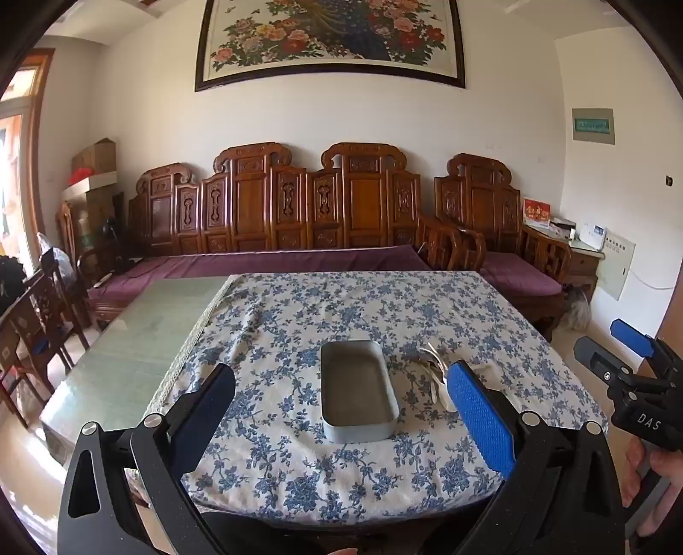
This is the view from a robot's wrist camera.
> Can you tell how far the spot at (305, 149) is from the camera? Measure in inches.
57.5
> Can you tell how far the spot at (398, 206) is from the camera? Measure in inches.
60.7
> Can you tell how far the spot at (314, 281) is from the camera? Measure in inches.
36.1
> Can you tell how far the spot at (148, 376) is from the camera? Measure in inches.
18.6
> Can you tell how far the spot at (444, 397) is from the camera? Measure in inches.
17.6
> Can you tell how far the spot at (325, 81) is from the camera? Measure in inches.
49.5
